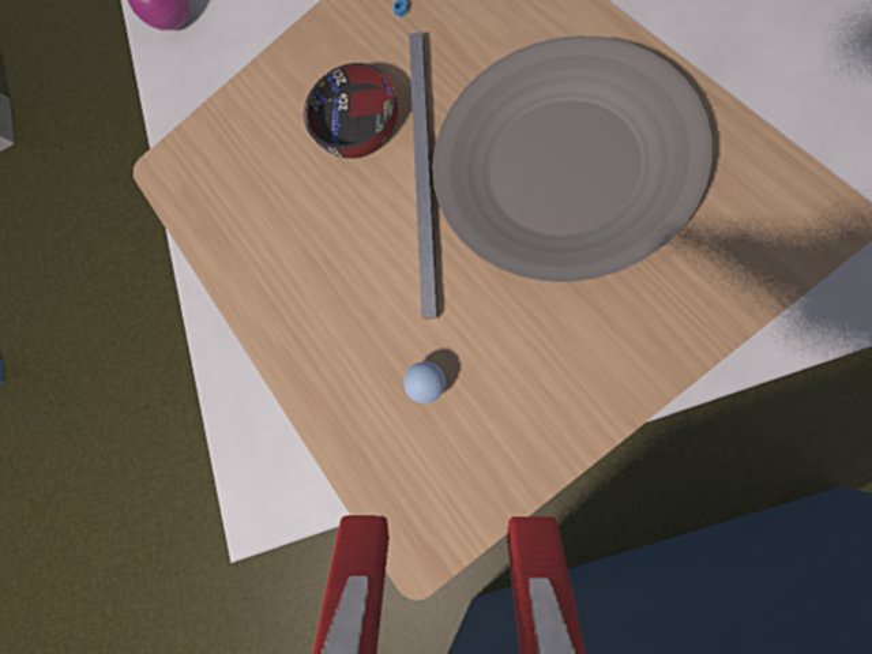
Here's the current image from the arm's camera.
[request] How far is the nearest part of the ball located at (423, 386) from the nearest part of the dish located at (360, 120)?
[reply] 18.9cm
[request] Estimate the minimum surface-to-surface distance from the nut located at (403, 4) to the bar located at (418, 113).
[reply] 3.1cm
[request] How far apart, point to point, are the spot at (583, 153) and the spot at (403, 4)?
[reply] 22.8cm
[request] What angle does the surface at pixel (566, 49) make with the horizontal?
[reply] 27 degrees
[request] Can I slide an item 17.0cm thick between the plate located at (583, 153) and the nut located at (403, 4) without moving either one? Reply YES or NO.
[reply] NO
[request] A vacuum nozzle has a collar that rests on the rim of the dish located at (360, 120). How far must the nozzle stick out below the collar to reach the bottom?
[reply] 1.8cm
